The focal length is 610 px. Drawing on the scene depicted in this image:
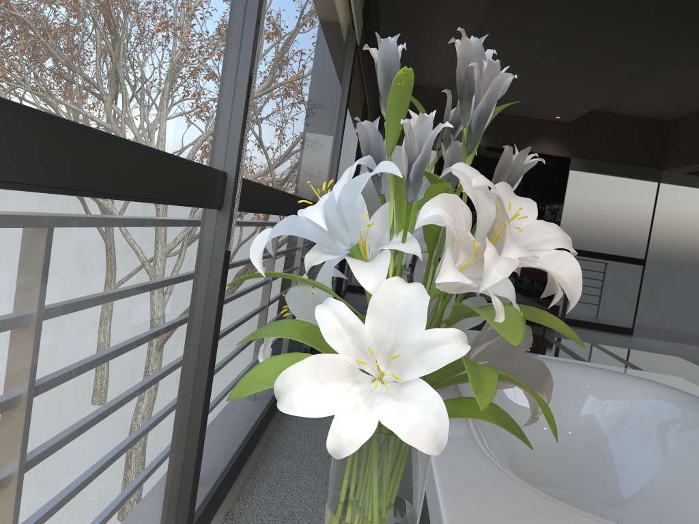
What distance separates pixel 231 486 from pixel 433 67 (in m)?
2.98

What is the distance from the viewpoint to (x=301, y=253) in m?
4.80

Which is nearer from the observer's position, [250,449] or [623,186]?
[250,449]

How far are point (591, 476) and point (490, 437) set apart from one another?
449 mm

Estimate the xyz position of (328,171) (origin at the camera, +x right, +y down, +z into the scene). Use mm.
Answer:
(-196, -795, 5703)

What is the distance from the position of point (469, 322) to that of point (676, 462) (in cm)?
191

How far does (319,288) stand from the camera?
791mm

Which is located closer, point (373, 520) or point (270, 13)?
point (373, 520)

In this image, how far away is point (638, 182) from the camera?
13.2 ft

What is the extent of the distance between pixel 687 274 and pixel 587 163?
0.99m

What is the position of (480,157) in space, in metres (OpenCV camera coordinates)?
(0.88, -0.66, 4.06)

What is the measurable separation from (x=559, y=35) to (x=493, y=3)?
485mm

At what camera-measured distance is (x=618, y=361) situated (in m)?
4.08

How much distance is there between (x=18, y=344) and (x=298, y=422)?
1.62m

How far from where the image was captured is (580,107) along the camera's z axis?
401 centimetres

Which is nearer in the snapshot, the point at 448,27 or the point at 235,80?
the point at 235,80

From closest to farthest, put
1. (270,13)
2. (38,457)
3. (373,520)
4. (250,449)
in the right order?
(373,520), (250,449), (38,457), (270,13)

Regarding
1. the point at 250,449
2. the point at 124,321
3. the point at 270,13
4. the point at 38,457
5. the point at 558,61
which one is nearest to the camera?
the point at 124,321

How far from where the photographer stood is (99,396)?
13.2m

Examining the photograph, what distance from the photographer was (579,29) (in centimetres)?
399

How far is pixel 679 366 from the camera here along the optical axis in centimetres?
405

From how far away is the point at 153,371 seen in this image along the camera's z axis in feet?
28.5

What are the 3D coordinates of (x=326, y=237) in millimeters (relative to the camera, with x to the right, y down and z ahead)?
(-28, -23, 739)
